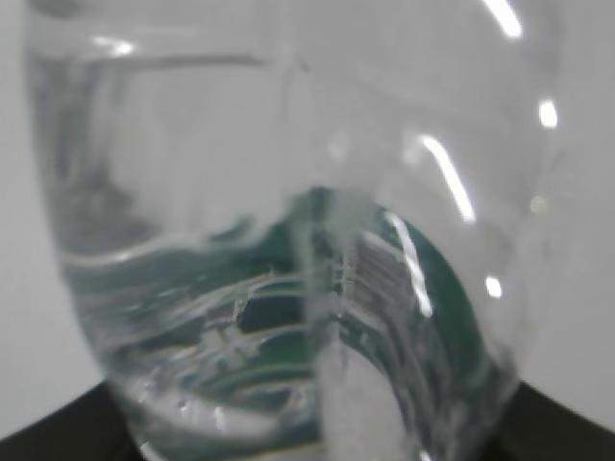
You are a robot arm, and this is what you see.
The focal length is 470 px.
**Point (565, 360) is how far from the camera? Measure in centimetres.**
27.1

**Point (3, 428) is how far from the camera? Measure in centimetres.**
29.0

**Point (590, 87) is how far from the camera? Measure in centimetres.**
29.4

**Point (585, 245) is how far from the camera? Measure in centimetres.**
28.1

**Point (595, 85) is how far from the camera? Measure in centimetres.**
29.4

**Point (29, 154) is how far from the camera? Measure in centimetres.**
34.8

